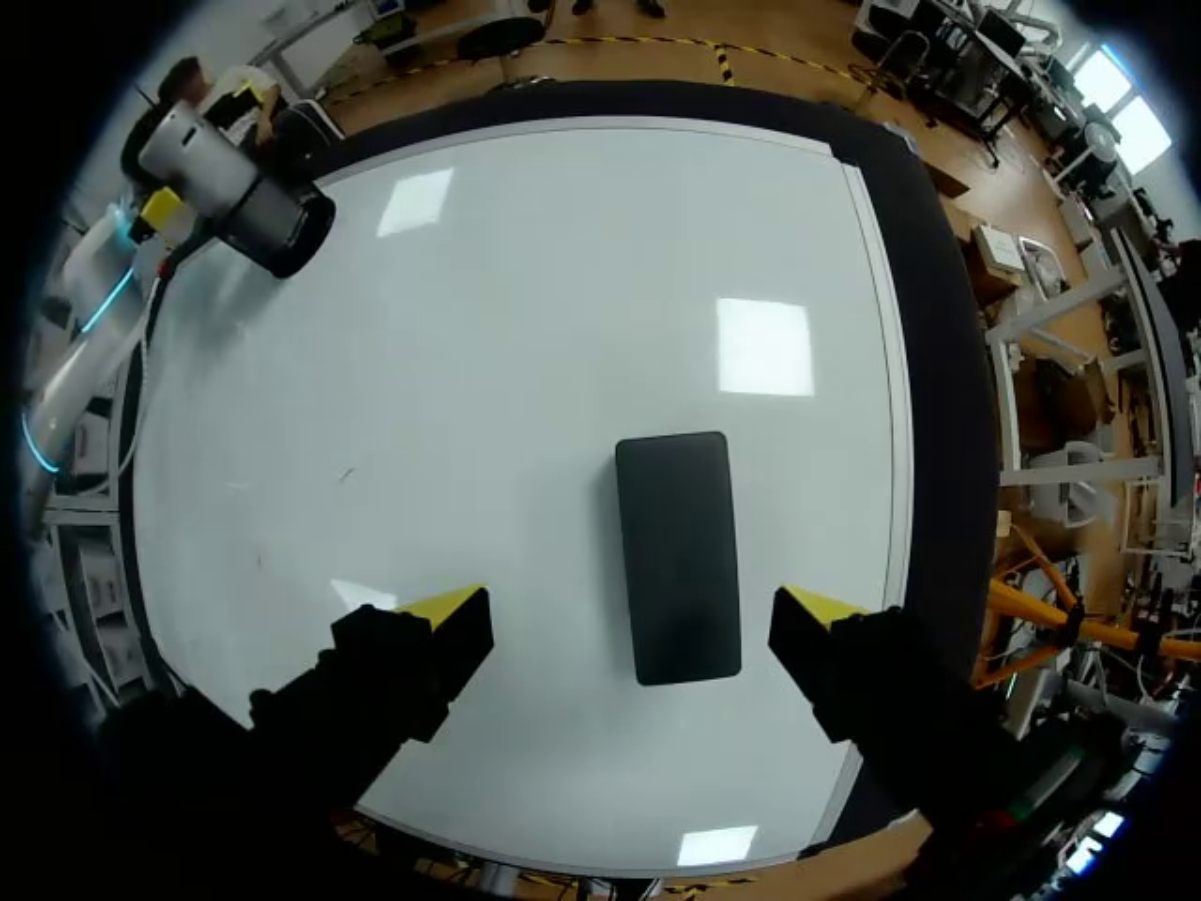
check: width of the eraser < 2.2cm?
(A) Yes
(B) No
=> (B)
